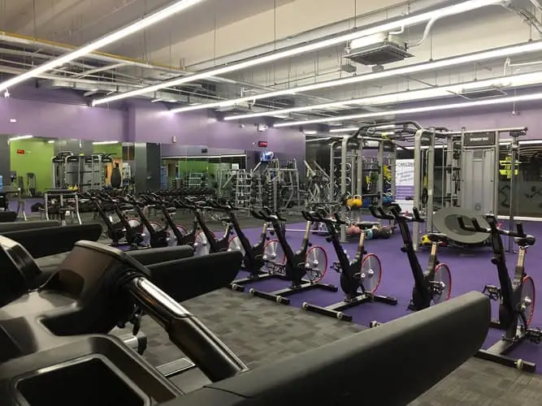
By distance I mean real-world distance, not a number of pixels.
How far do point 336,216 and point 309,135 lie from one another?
14.2m

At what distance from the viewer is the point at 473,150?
9.48 metres

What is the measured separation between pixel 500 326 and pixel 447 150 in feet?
21.3

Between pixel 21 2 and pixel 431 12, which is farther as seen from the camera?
pixel 21 2

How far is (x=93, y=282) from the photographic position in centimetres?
83

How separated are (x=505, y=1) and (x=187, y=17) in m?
5.29

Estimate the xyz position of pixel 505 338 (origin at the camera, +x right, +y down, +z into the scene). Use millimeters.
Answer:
(1983, 1142, 3766)

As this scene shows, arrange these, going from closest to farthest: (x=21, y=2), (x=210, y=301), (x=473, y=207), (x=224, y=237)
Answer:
1. (x=210, y=301)
2. (x=224, y=237)
3. (x=21, y=2)
4. (x=473, y=207)

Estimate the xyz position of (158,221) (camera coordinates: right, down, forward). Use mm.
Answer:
(-2547, 412, 10055)

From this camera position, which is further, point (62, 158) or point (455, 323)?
point (62, 158)

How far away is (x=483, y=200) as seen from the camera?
9.55m

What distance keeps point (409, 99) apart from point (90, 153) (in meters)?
9.75

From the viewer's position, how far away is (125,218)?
27.0 ft

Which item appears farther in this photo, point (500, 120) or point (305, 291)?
point (500, 120)

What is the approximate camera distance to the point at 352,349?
0.54 meters

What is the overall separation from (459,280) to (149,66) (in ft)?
23.0

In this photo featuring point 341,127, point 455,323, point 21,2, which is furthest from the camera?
point 341,127

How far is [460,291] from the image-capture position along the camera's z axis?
564 cm

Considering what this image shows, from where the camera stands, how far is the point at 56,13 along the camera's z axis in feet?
27.5

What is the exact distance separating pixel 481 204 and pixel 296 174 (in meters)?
7.05

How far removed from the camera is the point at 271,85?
12.9m

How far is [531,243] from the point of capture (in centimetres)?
366

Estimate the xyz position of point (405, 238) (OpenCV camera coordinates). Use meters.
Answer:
(1.34, 0.35, 4.42)
